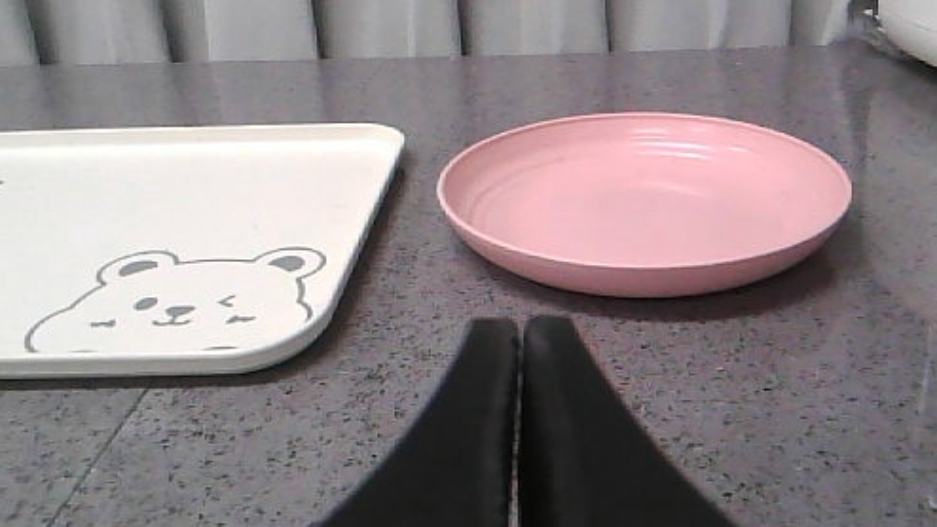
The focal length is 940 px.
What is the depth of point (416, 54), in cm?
82.9
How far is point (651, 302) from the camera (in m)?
0.401
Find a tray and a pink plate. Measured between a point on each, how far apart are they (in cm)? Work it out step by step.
Tray: pixel (109, 220), depth: about 49.7 cm
Pink plate: pixel (647, 199), depth: about 49.2 cm
Difference in the image plane: about 28.4 cm
Depth difference = 49.7 - 49.2 = 0.5 cm
Straight-line distance = sqrt(difference in the image plane^2 + depth difference^2) = sqrt(28.4^2 + 0.5^2) = 28.4 cm
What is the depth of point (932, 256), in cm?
43.1
